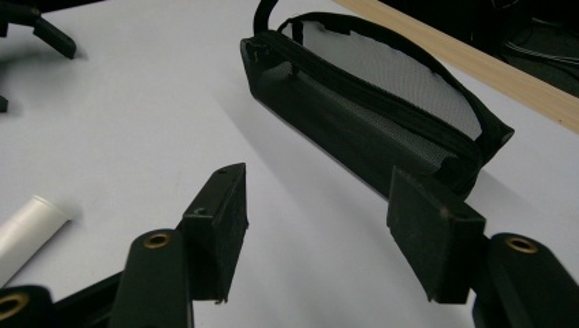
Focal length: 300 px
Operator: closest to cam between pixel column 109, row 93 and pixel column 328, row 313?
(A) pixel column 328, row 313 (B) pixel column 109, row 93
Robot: A
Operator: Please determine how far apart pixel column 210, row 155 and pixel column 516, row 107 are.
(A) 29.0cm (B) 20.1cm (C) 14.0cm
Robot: A
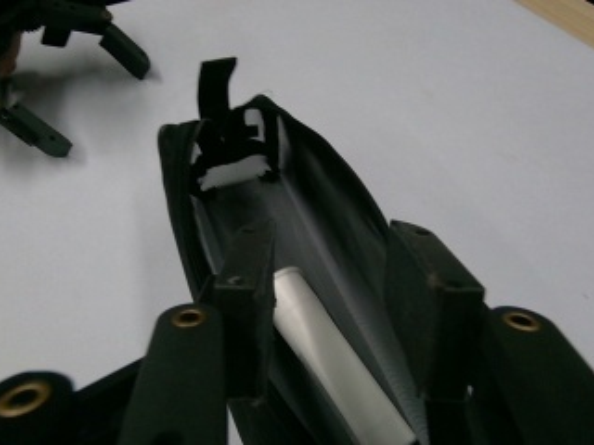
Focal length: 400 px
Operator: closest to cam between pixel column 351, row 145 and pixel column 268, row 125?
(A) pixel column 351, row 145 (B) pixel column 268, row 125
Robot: B
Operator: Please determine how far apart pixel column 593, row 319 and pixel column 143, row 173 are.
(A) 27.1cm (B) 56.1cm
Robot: A
